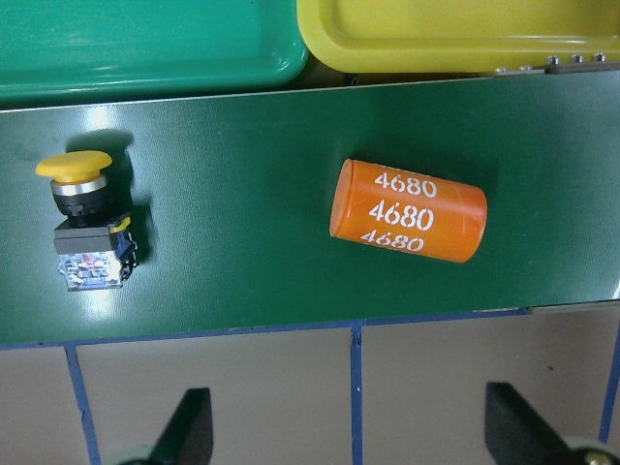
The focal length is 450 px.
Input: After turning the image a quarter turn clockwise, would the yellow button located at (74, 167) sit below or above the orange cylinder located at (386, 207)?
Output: Above
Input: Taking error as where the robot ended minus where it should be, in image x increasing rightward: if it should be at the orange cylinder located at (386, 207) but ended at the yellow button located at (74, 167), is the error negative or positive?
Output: Negative
